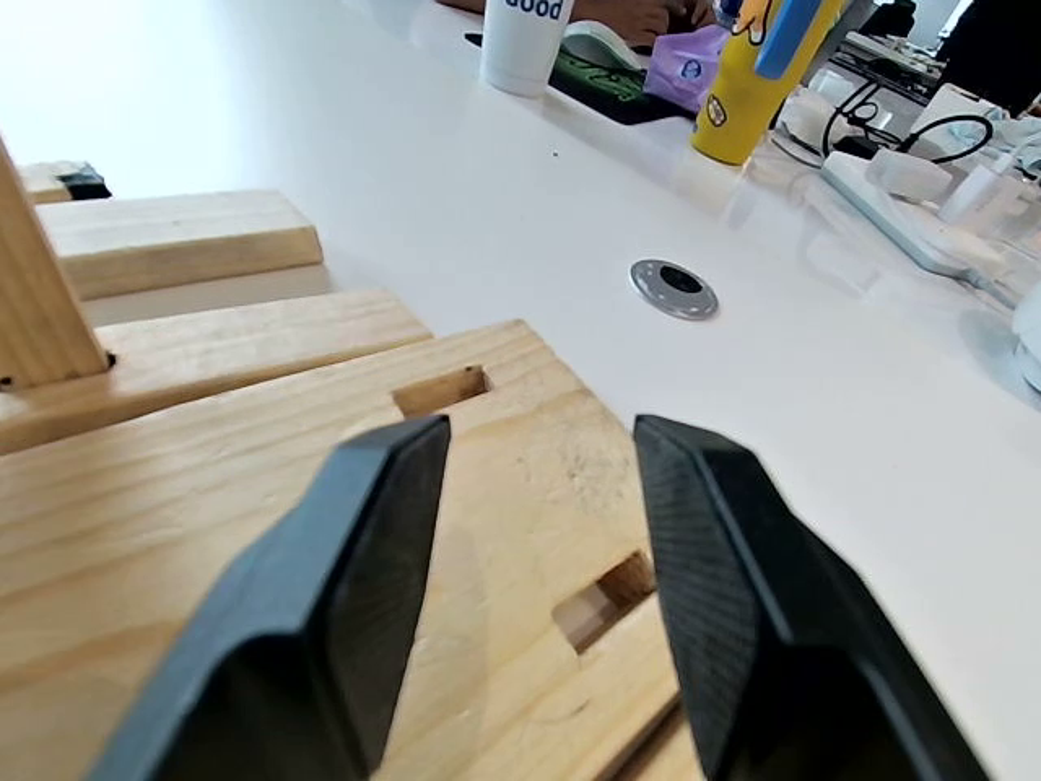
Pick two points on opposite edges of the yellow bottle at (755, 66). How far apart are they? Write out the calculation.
Real size ≈ 7.5 cm
Opposite edges: (724, 48), (791, 88)
Size in pixels = sqrt((791 - 724)^2 + (88 - 48)^2) = 78 px
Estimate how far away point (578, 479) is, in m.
0.154
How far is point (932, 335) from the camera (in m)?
0.368
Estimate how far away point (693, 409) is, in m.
0.232
